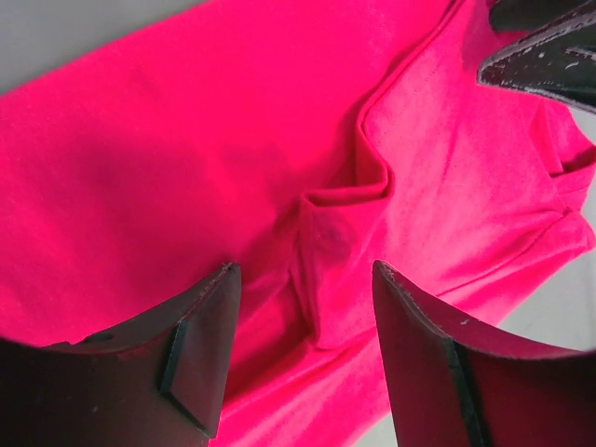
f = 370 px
how far the red cloth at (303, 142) from gripper fingers
(in centimeters) Answer in JSON.
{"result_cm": 5.4}
